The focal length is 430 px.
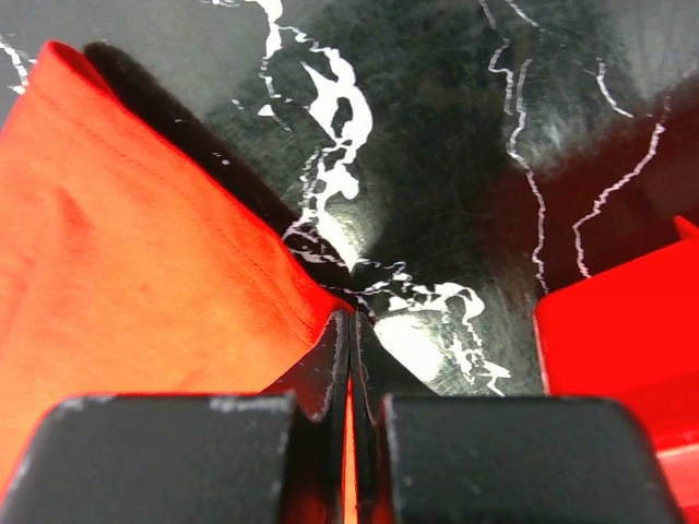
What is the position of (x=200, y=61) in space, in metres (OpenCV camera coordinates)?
(-0.045, -0.060, 0.125)

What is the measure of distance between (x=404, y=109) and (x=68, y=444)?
0.362ft

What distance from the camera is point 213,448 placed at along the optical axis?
1.25 inches

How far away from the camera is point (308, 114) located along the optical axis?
12.5 cm

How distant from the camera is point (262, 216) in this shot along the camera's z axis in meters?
0.143

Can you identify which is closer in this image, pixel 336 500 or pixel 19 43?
pixel 336 500

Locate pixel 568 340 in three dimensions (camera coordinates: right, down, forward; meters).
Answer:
(0.053, 0.018, 0.104)

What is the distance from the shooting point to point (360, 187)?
0.432 ft

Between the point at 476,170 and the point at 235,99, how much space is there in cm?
7.4

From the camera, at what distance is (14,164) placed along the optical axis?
14.1 cm

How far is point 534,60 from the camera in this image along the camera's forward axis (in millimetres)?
107

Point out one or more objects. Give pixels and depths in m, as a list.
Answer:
- red shirt (130,241): 0.150 m

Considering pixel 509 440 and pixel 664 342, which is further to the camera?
pixel 664 342

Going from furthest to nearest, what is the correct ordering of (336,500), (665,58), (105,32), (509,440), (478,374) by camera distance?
(478,374) > (105,32) > (665,58) > (336,500) > (509,440)

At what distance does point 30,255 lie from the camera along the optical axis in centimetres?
16.1

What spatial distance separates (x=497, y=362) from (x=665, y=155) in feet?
0.264

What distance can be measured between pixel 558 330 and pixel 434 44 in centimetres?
8.1

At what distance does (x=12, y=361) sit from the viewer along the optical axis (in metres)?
0.186
